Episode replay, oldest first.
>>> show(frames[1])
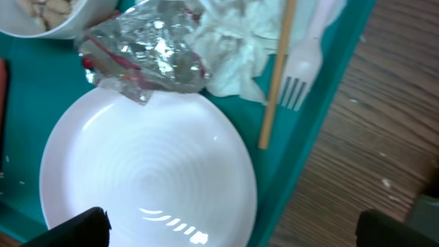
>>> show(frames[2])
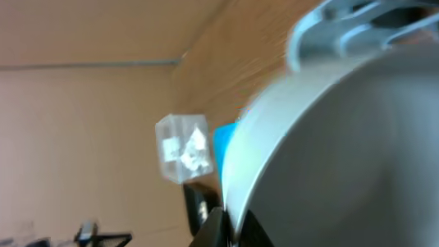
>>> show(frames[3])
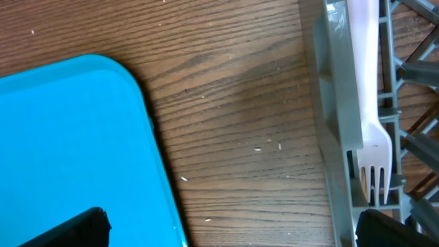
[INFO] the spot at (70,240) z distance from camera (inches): 3.0
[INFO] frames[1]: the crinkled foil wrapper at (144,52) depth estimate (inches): 7.3
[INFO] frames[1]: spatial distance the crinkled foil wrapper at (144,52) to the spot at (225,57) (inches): 2.3
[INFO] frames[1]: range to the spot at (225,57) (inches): 8.0
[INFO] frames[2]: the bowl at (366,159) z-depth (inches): 5.0
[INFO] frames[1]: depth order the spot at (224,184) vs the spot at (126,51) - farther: spot at (224,184)
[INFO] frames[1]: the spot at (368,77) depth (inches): 8.1
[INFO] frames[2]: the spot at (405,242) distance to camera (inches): 5.0
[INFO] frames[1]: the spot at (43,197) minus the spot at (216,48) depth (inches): 1.6
